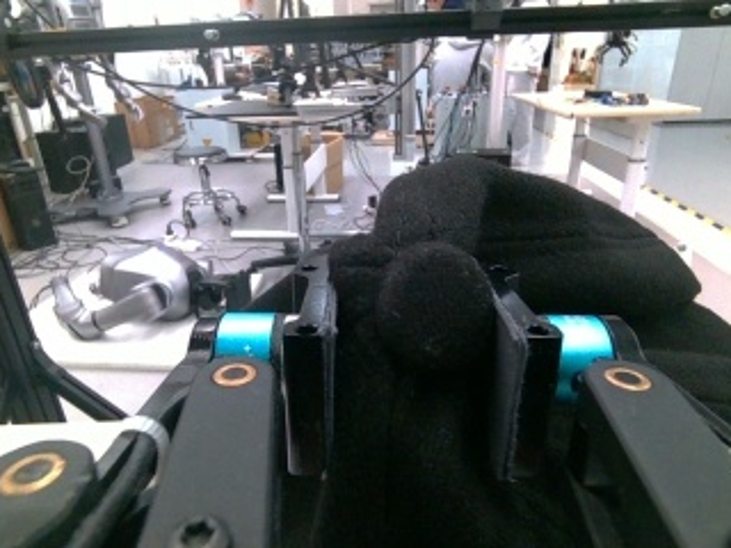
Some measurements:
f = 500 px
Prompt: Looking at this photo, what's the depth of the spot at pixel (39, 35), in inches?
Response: About 33.7 inches from the camera.

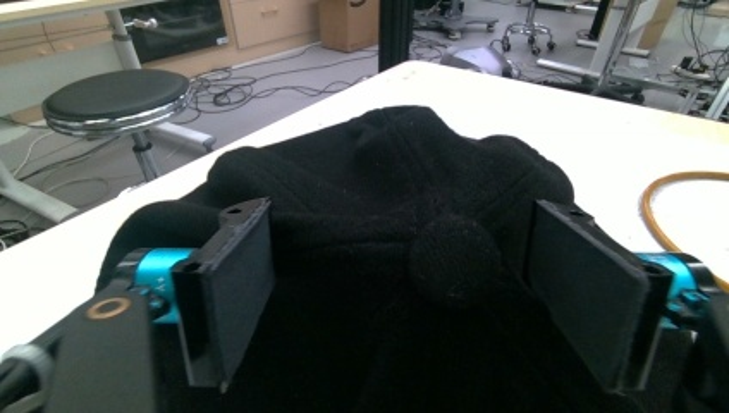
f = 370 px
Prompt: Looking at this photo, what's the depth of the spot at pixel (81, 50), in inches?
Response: About 54.7 inches from the camera.

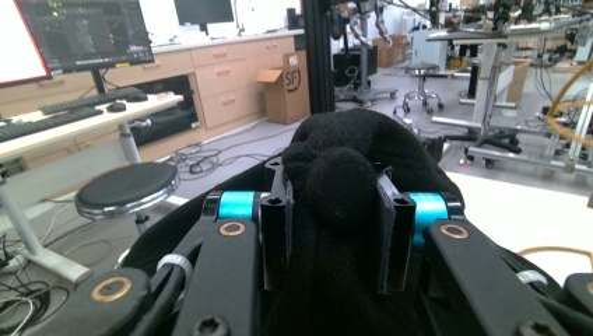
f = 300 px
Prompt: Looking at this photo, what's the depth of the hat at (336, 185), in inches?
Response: About 3.6 inches from the camera.

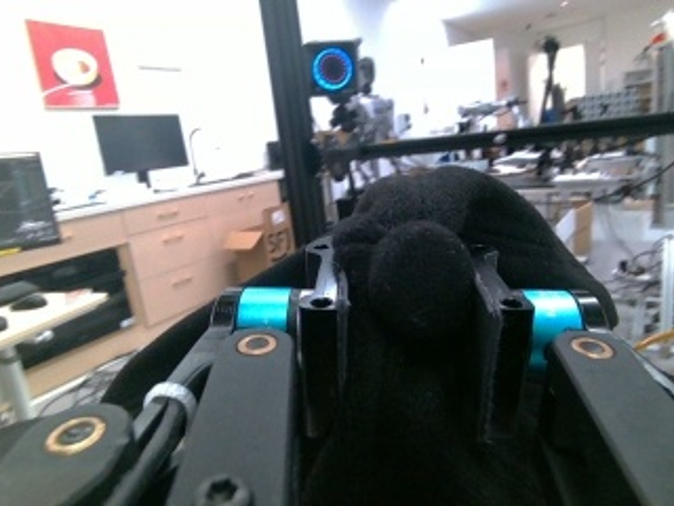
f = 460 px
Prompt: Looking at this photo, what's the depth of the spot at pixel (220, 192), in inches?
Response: About 124.4 inches from the camera.

